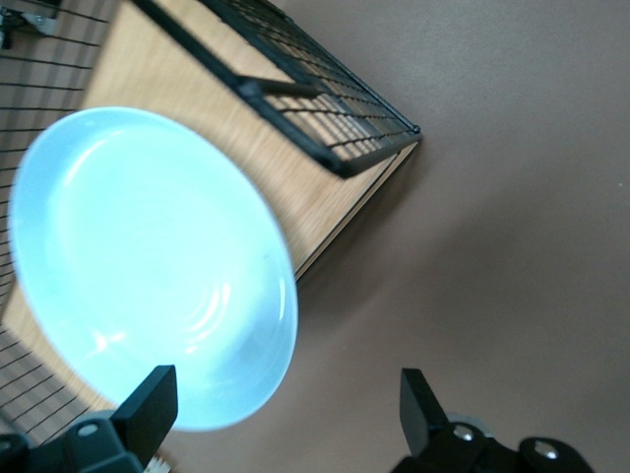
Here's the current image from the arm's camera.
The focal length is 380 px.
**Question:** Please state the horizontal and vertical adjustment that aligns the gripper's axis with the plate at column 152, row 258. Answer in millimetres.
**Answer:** left 85 mm / up 41 mm

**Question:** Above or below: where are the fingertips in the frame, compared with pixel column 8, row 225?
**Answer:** below

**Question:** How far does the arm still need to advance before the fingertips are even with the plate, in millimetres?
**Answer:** 63 mm

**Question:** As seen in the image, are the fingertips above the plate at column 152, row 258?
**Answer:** no

